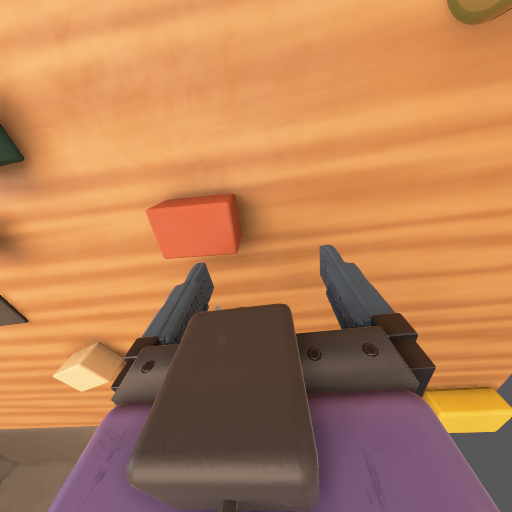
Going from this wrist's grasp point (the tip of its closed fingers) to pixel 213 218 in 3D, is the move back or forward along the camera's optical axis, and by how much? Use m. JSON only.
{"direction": "forward", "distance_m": 0.031}

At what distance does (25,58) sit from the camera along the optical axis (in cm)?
17.1

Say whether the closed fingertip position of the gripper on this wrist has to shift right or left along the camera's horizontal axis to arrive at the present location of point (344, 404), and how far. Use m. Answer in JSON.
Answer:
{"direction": "right", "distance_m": 0.017}

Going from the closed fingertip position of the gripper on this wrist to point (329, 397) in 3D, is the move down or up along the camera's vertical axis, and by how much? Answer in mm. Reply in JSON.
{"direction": "down", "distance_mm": 29}

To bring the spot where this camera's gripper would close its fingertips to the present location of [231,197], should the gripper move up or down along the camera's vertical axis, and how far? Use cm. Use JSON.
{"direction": "up", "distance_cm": 7.5}

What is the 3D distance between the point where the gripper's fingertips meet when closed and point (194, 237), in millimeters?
90

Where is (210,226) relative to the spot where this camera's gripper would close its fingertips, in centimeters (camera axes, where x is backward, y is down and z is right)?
(-3.6, -4.2, -5.4)

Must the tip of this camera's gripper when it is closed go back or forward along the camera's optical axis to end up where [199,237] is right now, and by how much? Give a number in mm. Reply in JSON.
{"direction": "forward", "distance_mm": 42}

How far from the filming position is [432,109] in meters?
0.18

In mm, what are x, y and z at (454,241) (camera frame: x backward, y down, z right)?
(-245, -19, 266)

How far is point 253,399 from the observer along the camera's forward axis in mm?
34

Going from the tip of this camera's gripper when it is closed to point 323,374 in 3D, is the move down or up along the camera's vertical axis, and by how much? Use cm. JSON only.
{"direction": "down", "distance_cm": 2.6}

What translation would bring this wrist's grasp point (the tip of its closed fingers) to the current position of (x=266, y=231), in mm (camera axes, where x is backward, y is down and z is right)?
(-90, -43, 8)

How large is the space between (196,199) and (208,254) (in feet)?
0.21

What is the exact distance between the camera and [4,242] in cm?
27.0

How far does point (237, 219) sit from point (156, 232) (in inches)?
3.56

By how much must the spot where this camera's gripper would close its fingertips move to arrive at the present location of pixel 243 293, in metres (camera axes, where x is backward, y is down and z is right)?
(-0.144, 0.052, -0.026)

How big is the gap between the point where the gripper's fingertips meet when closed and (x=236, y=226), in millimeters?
75

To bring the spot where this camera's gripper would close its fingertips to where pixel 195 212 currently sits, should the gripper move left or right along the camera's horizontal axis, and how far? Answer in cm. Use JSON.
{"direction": "left", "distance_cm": 6.8}

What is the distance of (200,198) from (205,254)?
65 millimetres
